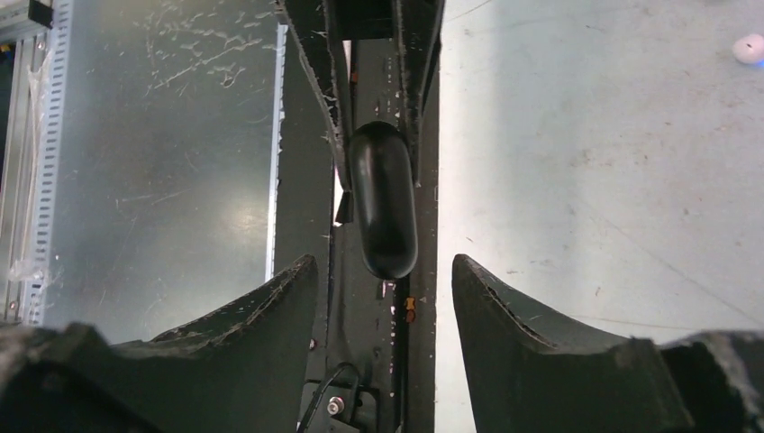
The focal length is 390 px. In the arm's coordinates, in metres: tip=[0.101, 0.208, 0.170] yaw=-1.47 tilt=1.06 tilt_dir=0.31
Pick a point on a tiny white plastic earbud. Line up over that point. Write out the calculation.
Tiny white plastic earbud: pixel (746, 56)
Spot straight below the gripper: (385, 263)
Offset right in the image ~ 0.187 m
Offset up in the image ~ 0.127 m
Image right, in the arm's axes = (cos(yaw), sin(yaw)) = (cos(-1.47), sin(-1.47)) = (0.101, -0.995)
Image up, in the arm's axes = (-sin(yaw), cos(yaw)) = (0.995, 0.101)
Move = offset right * image right + offset up * image up = 0.187 * (0.101, -0.995) + 0.127 * (0.995, 0.101) = (0.145, -0.173) m
Goal = tip + move = (0.101, 0.208) + (0.145, -0.173) = (0.246, 0.035) m
Distance to move = sqrt(0.145**2 + (-0.173)**2) = 0.226 m
Lined up before the move (within 0.02 m)? 0.226 >= 0.02, so no
